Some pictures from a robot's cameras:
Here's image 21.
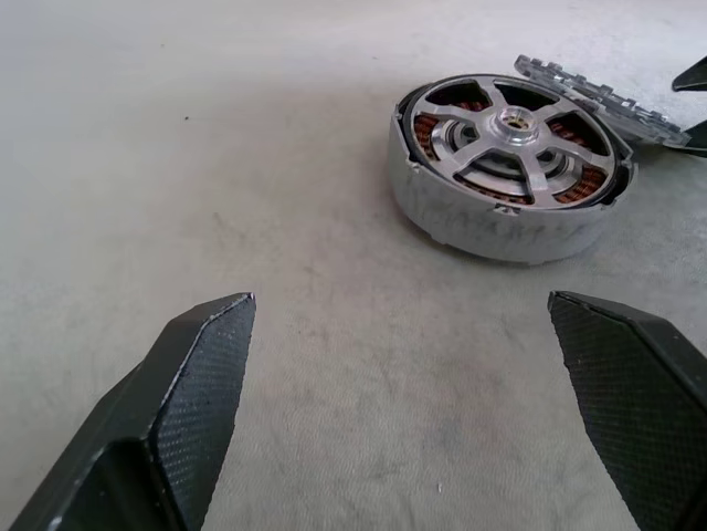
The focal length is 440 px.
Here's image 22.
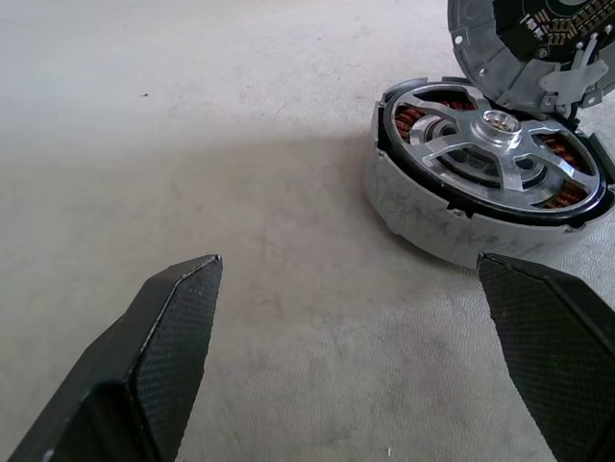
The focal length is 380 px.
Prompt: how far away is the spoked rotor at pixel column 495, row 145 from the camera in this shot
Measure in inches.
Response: 4.7 inches

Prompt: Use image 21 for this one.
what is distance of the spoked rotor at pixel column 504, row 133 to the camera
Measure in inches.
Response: 5.7 inches

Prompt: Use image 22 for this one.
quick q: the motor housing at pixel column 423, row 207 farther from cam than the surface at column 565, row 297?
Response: yes

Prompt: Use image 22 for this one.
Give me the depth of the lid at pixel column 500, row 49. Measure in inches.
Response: 4.8 inches

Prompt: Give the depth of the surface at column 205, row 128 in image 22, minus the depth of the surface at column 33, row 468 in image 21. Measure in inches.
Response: 2.9 inches

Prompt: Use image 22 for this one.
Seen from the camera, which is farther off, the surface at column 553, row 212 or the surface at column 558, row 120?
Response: the surface at column 558, row 120

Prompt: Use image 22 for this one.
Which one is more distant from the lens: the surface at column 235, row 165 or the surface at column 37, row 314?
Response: the surface at column 235, row 165

